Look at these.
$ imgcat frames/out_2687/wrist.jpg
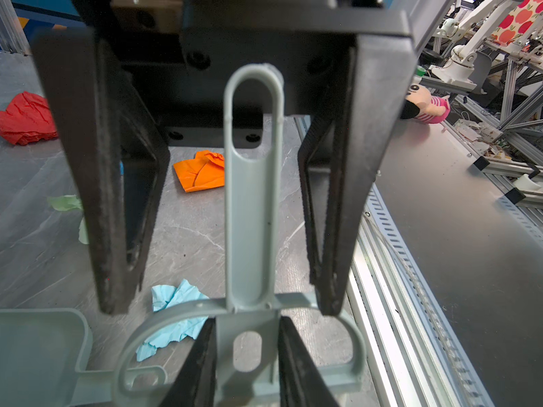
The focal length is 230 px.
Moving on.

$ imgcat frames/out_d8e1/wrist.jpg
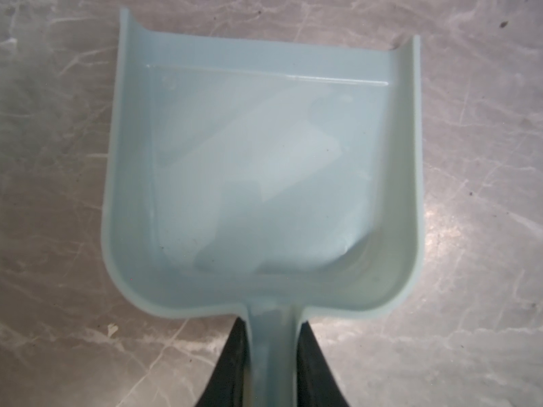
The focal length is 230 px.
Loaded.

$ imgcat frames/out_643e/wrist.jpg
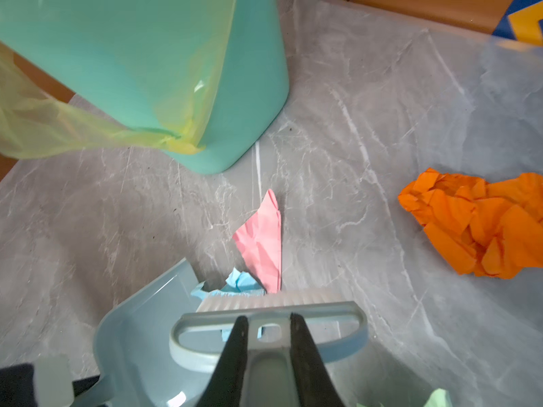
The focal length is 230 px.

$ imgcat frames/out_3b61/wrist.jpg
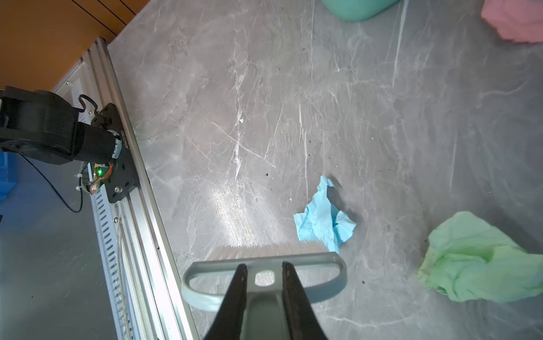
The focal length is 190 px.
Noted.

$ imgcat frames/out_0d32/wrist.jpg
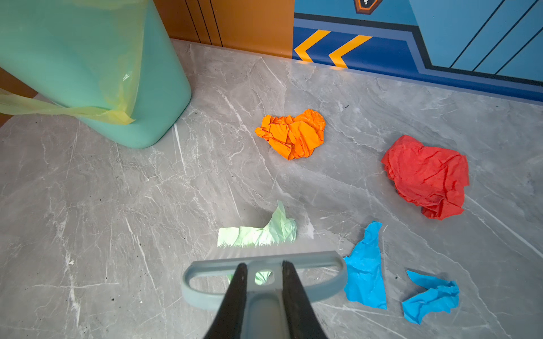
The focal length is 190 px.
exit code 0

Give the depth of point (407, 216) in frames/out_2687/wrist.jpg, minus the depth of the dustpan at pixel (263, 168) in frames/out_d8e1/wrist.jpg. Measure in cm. 35.9 centimetres
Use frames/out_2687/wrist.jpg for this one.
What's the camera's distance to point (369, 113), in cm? 6.9 centimetres
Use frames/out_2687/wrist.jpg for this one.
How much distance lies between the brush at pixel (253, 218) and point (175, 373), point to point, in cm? 22.3 centimetres
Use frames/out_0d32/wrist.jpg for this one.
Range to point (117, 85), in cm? 26.0 centimetres
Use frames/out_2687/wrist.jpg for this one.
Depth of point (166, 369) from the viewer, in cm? 21.9 centimetres
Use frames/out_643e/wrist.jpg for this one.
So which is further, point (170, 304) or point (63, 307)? Point (63, 307)
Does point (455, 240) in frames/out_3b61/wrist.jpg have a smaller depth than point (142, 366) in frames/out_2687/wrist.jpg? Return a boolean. True
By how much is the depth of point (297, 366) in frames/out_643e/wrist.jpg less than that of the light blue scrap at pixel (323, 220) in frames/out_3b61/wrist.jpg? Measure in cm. 15.5 centimetres
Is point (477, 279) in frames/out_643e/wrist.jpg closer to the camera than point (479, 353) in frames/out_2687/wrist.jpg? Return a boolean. True
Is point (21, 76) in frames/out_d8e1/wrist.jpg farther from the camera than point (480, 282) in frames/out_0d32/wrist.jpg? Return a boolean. False
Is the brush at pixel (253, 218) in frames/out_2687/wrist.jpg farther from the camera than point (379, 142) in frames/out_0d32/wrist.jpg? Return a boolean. False
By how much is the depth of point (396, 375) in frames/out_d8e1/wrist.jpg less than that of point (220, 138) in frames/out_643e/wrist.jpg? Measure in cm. 11.5 centimetres
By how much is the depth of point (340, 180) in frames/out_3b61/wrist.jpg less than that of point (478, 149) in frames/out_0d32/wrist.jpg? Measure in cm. 7.7 centimetres
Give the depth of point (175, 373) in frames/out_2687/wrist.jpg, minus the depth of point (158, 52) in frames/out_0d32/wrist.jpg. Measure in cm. -8.7 centimetres
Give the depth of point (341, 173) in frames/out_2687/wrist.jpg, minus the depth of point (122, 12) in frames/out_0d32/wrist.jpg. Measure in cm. -16.4 centimetres
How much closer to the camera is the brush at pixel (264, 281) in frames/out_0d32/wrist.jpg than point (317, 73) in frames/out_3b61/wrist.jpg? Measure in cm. 19.2 centimetres
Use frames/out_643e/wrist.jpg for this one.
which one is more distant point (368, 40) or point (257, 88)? Point (368, 40)
